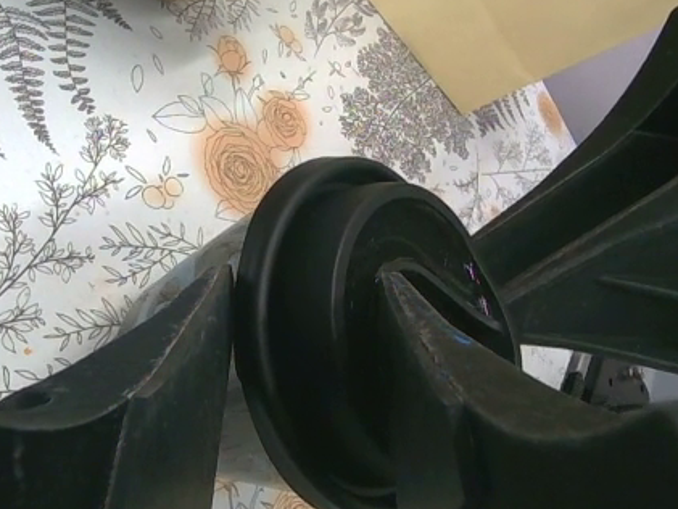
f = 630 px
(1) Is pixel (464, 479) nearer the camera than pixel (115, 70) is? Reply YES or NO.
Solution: YES.
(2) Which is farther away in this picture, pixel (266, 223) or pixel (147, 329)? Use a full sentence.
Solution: Comparing how far pixel (266, 223) and pixel (147, 329) are from the camera, the farther is pixel (266, 223).
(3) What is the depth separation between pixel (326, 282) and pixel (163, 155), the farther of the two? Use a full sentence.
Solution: Seen from the camera, pixel (163, 155) lies further off than pixel (326, 282) by about 11.0 centimeters.
